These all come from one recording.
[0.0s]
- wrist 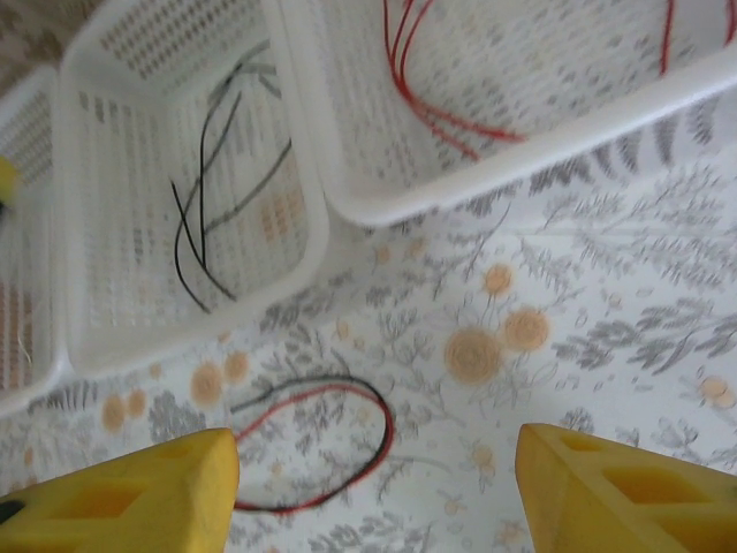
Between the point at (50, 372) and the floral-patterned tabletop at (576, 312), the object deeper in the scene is the point at (50, 372).
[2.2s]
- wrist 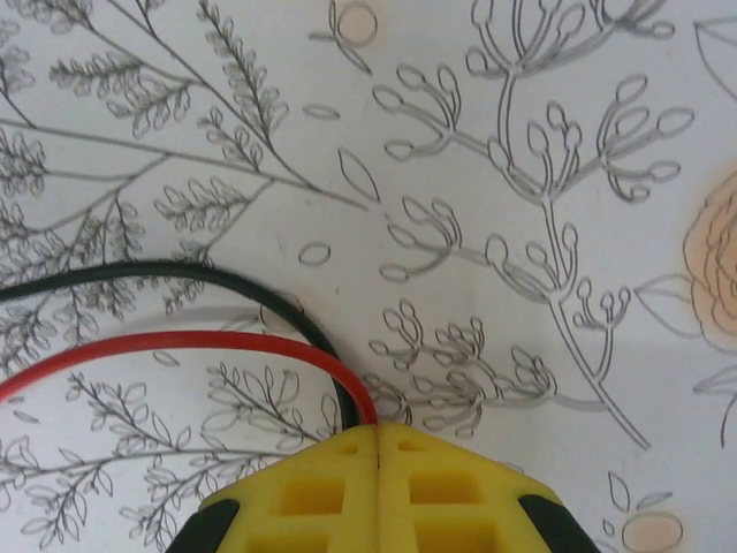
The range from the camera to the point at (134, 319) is 9 centimetres.
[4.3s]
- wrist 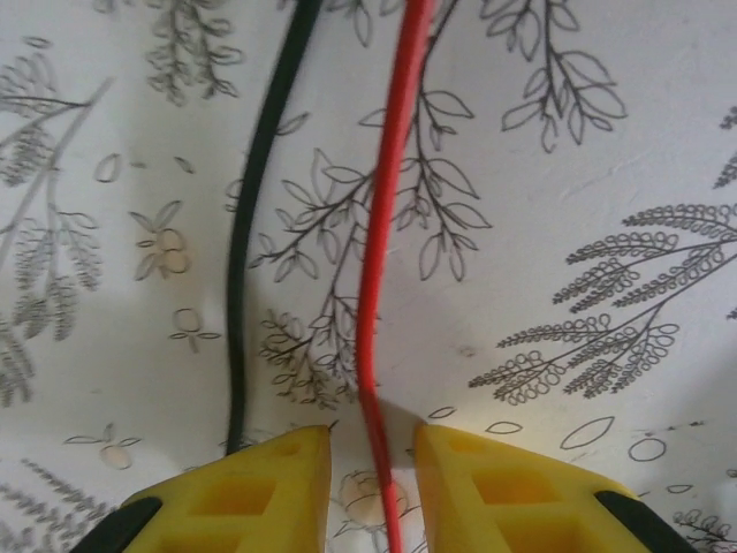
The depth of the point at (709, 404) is 8 centimetres.
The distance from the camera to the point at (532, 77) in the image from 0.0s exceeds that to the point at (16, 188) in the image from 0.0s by 7 centimetres.
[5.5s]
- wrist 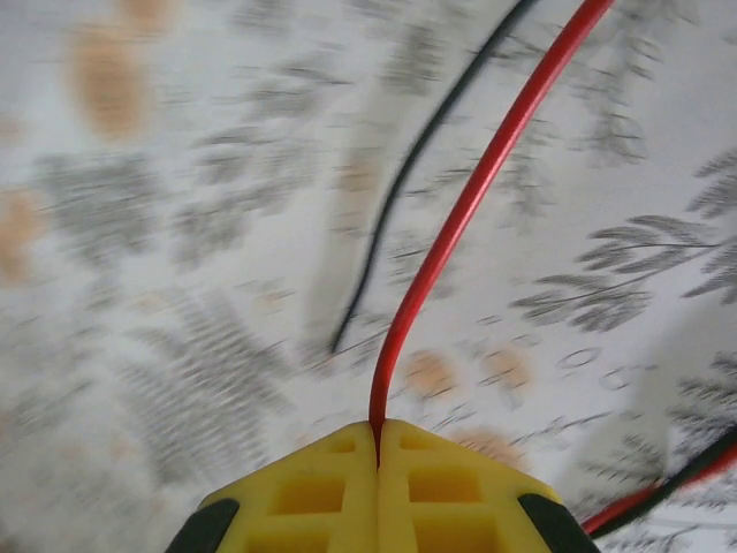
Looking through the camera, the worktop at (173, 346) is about 21 centimetres away.
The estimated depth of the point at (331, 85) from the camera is 13 centimetres.
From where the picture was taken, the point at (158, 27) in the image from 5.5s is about 15 centimetres away.
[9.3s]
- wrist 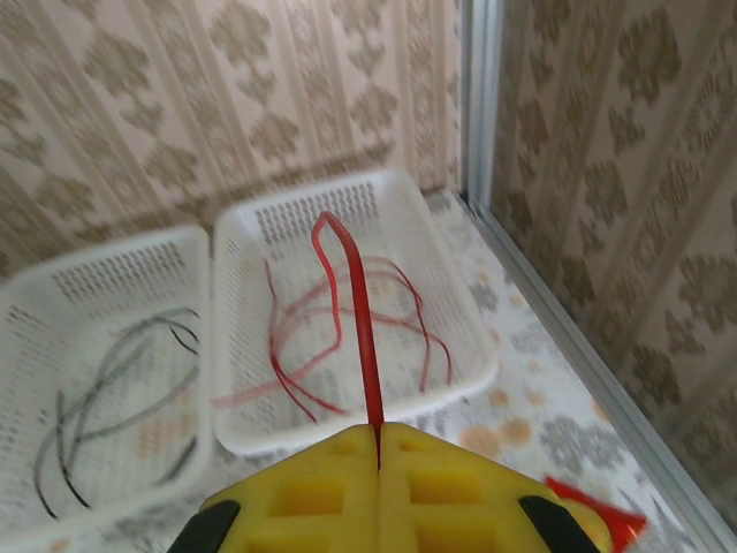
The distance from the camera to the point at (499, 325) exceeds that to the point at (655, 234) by 15 centimetres.
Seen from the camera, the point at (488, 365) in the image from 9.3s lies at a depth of 40 centimetres.
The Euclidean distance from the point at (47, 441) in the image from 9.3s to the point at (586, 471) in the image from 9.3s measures 58 centimetres.
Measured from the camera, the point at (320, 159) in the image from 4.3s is 7 centimetres away.
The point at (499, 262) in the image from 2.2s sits 9 centimetres from the camera.
